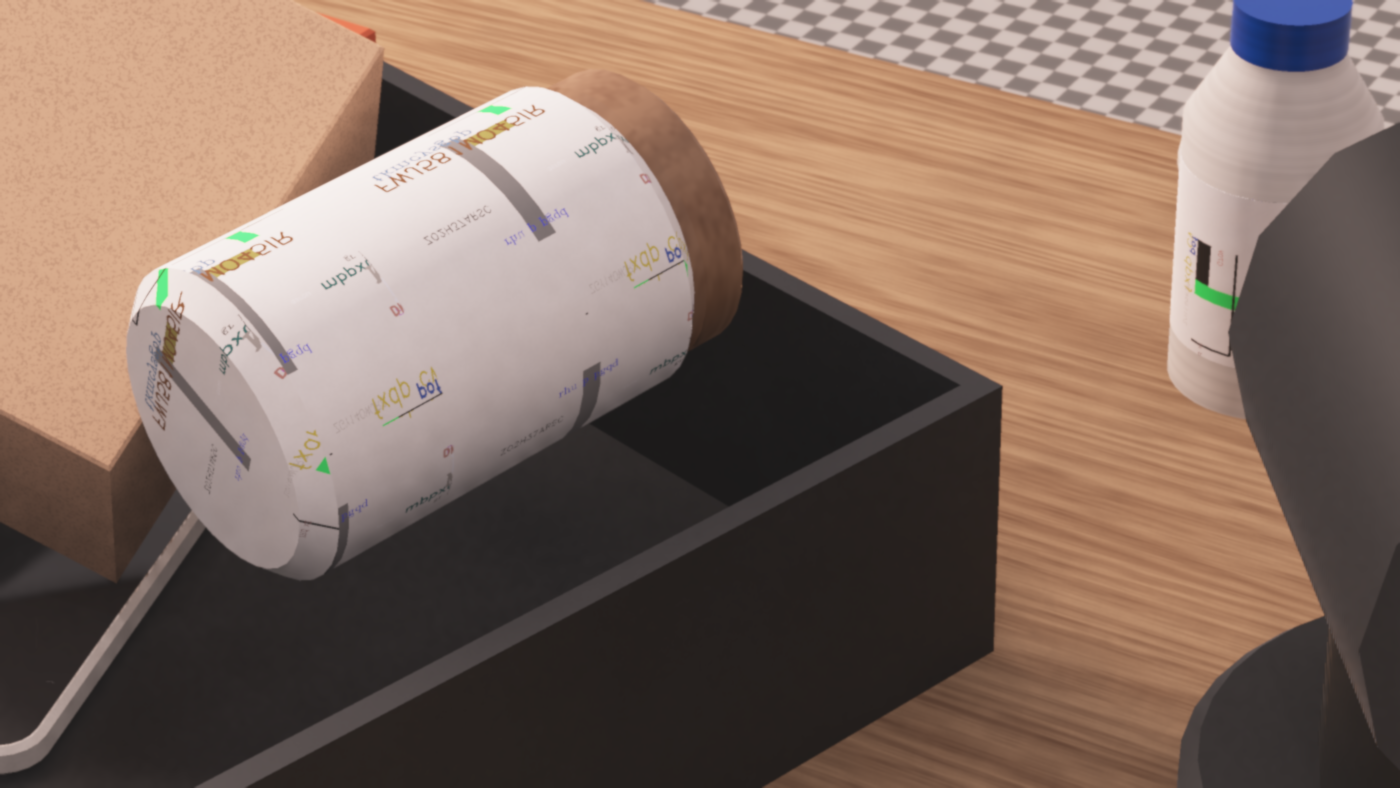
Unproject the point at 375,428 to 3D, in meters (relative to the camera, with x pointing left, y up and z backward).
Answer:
(0.069, -0.007, -0.755)

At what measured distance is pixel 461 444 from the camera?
773mm

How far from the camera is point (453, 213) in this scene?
0.776 metres

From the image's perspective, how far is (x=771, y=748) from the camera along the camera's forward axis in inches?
31.72

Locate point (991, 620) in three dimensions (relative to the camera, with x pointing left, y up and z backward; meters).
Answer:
(-0.069, -0.054, -0.846)

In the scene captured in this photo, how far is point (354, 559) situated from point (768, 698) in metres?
0.136

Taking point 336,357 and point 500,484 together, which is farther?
point 500,484

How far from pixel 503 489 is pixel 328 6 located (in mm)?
299

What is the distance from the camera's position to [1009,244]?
1018 millimetres

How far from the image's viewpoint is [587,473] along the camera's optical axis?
3.003 feet

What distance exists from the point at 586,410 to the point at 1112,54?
71.20 inches

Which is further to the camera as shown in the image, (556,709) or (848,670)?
(848,670)

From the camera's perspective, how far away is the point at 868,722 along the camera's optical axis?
2.716ft

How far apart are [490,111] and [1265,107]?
21.0cm

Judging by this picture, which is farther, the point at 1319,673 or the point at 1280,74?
the point at 1280,74

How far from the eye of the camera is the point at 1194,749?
763 mm

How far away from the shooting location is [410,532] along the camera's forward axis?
89.4 centimetres
